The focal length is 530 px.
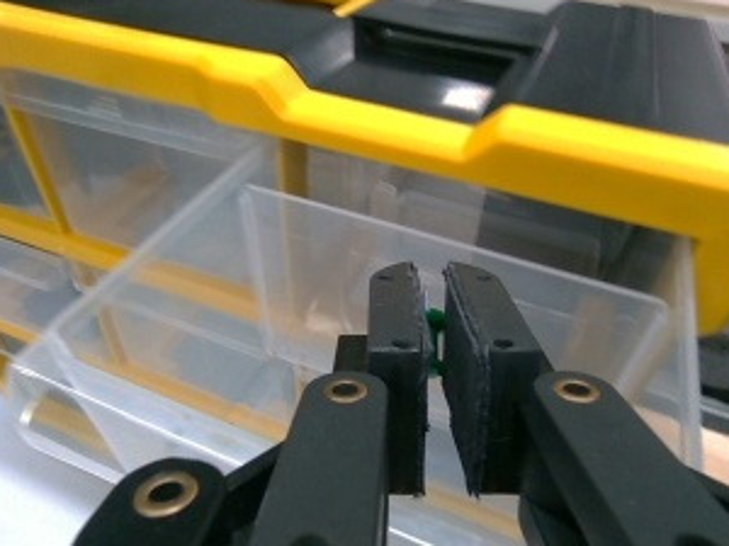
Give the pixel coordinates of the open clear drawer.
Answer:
(314, 289)

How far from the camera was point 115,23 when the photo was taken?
178mm

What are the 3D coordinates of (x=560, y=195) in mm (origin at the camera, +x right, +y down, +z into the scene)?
(49, -19, 129)

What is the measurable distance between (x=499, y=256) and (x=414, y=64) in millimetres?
90

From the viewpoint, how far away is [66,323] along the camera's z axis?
0.340 feet

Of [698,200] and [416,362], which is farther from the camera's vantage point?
[698,200]

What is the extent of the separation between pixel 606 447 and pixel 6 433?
0.476 metres

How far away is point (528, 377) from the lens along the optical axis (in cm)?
7.8

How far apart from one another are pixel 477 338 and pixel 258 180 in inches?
3.76

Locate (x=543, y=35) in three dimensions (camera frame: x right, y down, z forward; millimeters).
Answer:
(64, -85, 186)

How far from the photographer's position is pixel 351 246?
14.8 centimetres

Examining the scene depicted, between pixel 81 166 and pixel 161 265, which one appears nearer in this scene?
pixel 161 265

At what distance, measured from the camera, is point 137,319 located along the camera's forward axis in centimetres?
12.8

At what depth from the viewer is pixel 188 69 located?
15.8cm

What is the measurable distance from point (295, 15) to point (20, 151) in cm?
13.3

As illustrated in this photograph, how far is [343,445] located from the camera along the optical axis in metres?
0.061

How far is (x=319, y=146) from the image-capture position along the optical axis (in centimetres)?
16.2
